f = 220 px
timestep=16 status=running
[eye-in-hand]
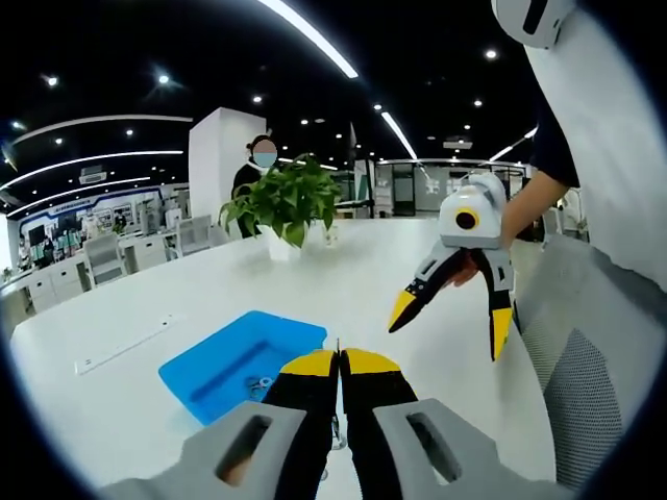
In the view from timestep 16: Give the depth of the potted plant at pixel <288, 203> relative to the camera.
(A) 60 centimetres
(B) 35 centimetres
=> A
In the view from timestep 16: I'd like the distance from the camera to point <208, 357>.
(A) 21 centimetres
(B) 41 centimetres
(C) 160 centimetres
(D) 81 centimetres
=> A
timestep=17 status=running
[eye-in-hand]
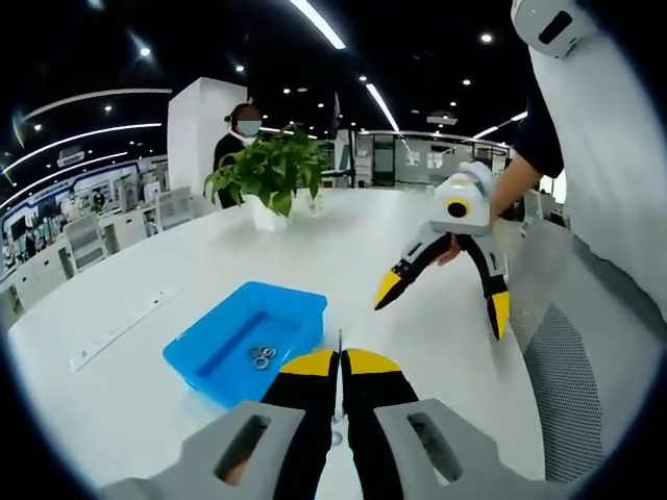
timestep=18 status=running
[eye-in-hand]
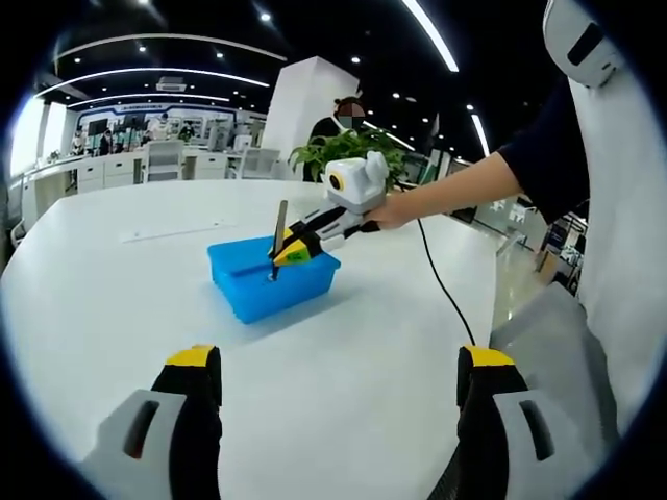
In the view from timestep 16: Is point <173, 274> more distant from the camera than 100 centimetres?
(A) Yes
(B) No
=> B
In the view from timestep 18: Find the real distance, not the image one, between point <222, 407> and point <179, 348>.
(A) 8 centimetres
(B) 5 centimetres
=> A
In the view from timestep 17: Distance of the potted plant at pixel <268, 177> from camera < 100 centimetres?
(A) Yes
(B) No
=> A
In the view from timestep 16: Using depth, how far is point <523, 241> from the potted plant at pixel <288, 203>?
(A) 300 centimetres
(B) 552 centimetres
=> B
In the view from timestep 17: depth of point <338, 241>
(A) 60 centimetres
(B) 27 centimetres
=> A
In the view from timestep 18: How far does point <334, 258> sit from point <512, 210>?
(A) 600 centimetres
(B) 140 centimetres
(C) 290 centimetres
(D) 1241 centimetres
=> A
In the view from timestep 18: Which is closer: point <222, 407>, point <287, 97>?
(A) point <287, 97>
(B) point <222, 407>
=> B
